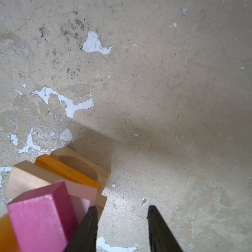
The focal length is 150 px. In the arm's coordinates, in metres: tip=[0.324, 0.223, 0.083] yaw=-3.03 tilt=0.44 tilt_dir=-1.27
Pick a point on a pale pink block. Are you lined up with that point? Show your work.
Pale pink block: at (82, 190)
Where the gripper would land: (125, 177)
Offset right in the picture ≈ -0.025 m
Offset up in the picture ≈ 0.014 m (measured parallel to the ground, though from here the point appears below the landing spot)
Picture right, in the arm's axes = (cos(yaw), sin(yaw)) = (cos(-3.03), sin(-3.03)) = (-0.994, -0.111)
Picture up, in the arm's axes = (-sin(yaw), cos(yaw)) = (0.111, -0.994)
Move = offset right * picture right + offset up * picture up = -0.025 * (-0.994, -0.111) + 0.014 * (0.111, -0.994) = (0.026, -0.011) m
Target = tip + move = (0.324, 0.223) + (0.026, -0.011) = (0.350, 0.212) m
Distance to move = sqrt(0.026^2 + (-0.011)^2) = 0.028 m
Lined up (within 0.02 m)? 0.028 >= 0.02, so no
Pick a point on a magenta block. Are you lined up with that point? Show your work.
Magenta block: at (40, 219)
Where the gripper would land: (125, 177)
Offset right in the picture ≈ -0.040 m
Offset up in the picture ≈ 0.008 m (measured parallel to the ground, though from here the point appears below the landing spot)
Picture right, in the arm's axes = (cos(yaw), sin(yaw)) = (cos(-3.03), sin(-3.03)) = (-0.994, -0.111)
Picture up, in the arm's axes = (-sin(yaw), cos(yaw)) = (0.111, -0.994)
Move = offset right * picture right + offset up * picture up = -0.040 * (-0.994, -0.111) + 0.008 * (0.111, -0.994) = (0.041, -0.004) m
Target = tip + move = (0.324, 0.223) + (0.041, -0.004) = (0.365, 0.219) m
Distance to move = sqrt(0.041^2 + (-0.004)^2) = 0.041 m
Lined up (within 0.02 m)? 0.041 >= 0.02, so no
